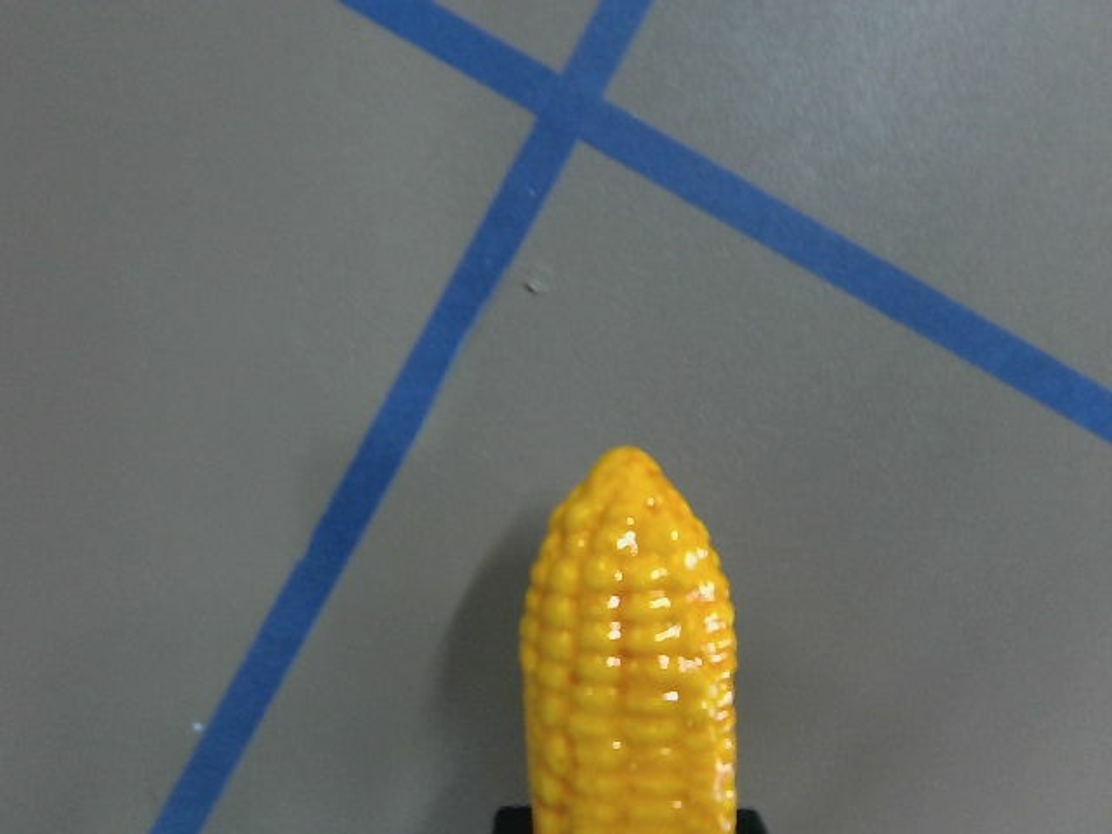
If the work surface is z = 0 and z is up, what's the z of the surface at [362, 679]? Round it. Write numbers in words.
zero centimetres
